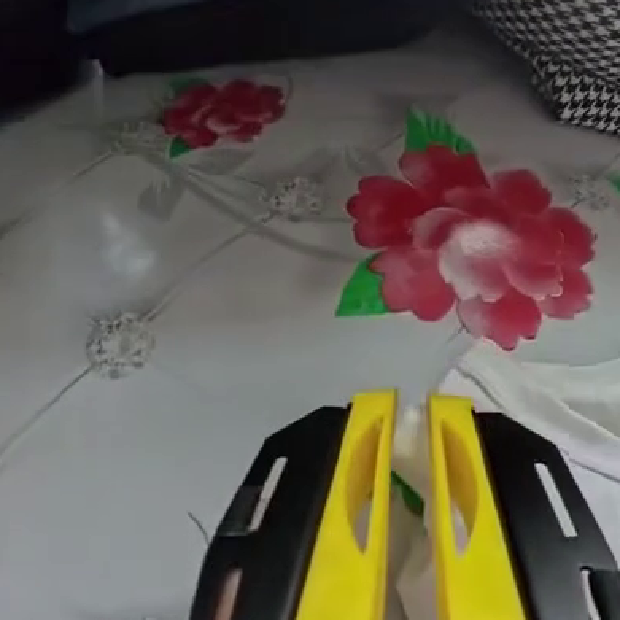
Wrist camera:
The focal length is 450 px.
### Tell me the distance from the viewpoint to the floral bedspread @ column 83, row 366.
about 19.3 cm

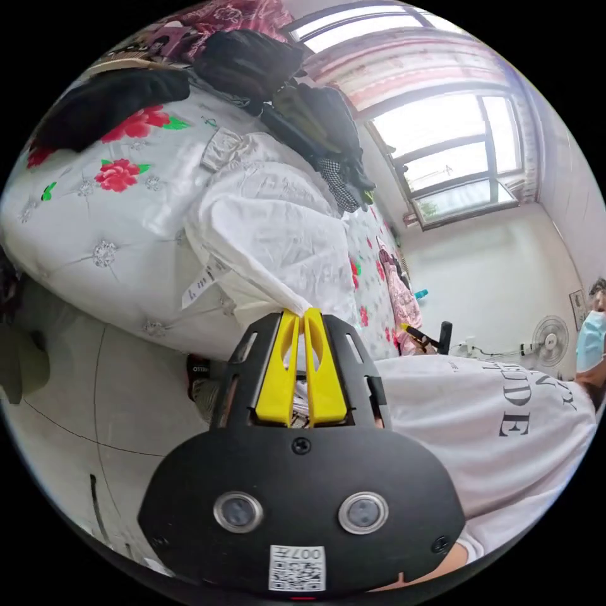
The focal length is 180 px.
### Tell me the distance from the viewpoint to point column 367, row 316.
about 65.4 cm

